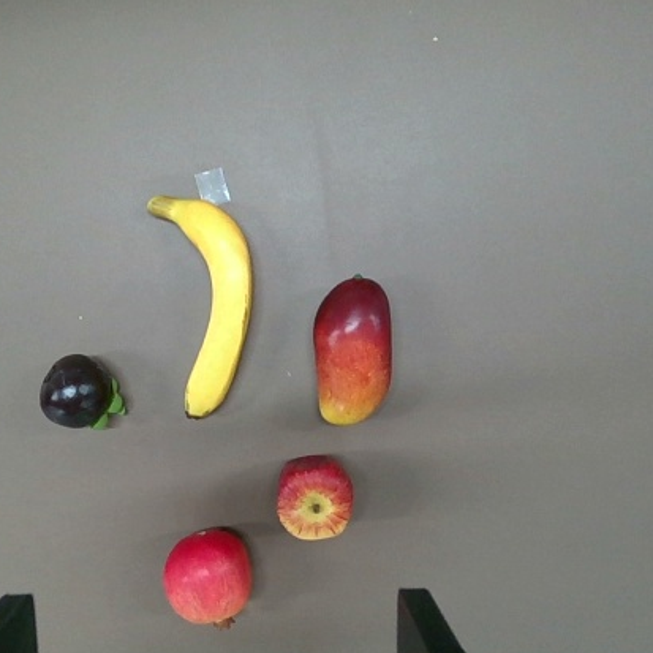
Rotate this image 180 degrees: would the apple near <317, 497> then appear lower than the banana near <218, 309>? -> no
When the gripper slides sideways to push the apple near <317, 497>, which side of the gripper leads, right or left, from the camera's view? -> right
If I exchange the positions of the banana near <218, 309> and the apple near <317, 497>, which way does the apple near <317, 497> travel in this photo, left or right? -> left
